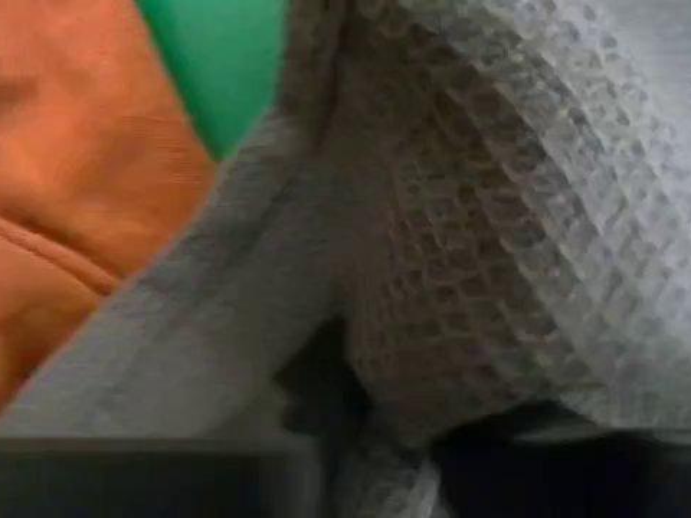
Q: Does the gap between the lens and point (199, 472) exceed 0.082 m?
A: No.
Q: How much distance separates the camera from point (231, 226)? Tell me briefly.
A: The camera is 0.09 m from point (231, 226).
Q: Depth of point (202, 222) from the viewer? Tell me briefly.
A: That's 0.09 m.
Q: Distance, point (613, 288) to point (199, 472)? Tell me briefly.
A: Looks like 0.06 m.
Q: Say the depth of point (390, 252). Tell me briefly.
A: Around 0.08 m.
Q: How far back from the lens is point (372, 399)? Tell me briefly.
A: Estimated at 0.09 m.
Q: Is the gap between the camera and point (351, 28) smaller than 0.2 m?
A: Yes.
